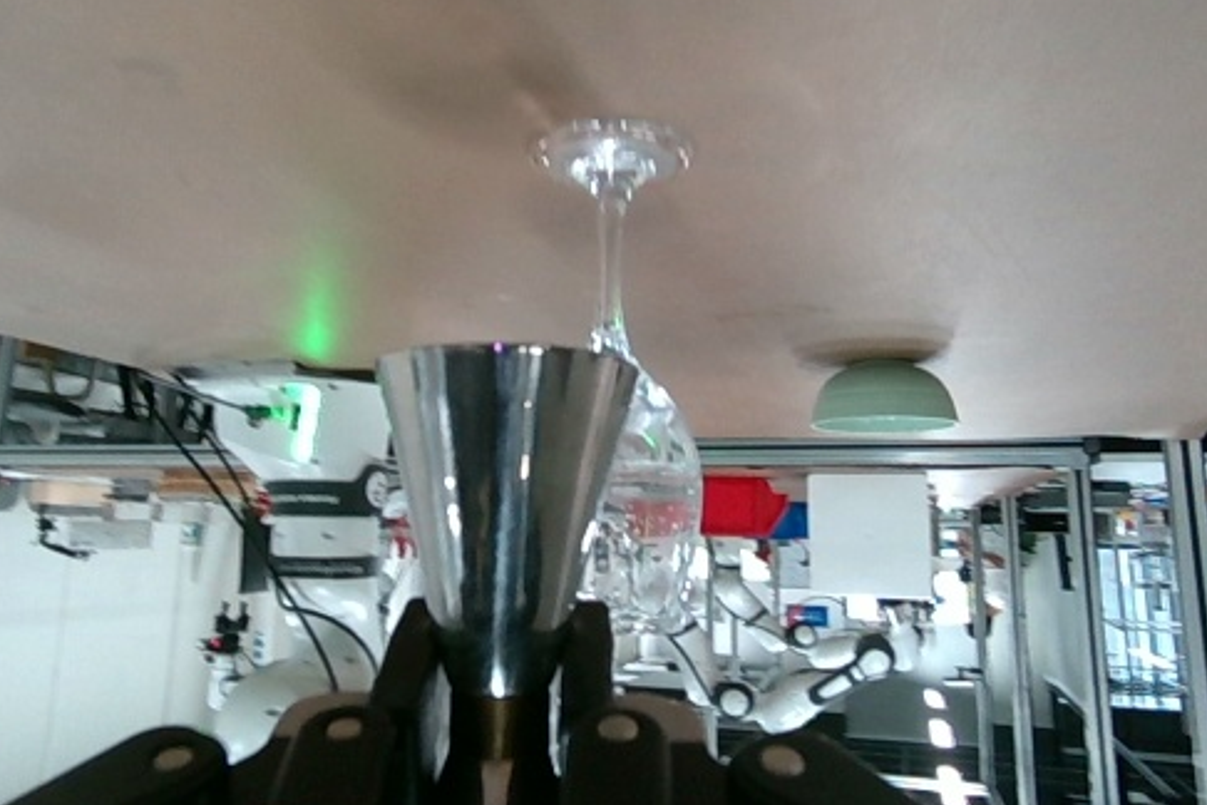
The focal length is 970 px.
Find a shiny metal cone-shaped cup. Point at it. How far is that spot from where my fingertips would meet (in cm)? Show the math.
Where the fingertips would meet: pixel (503, 693), depth ≈ 16.4 cm
Shiny metal cone-shaped cup: pixel (502, 428), depth ≈ 13.3 cm
Ahead = object depth - fingertip depth = 13.3 - 16.4 = -3.1 cm
Right of the fingertips ≈ 0.2 cm
Down from the fingertips ≈ -4.9 cm
Total distance = √(ahead² + right² + down²) = √((-3.1)² + 0.2² + (-4.9)²) = 5.8 cm
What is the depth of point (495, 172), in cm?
44.0
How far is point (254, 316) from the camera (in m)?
0.751
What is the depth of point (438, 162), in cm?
43.1
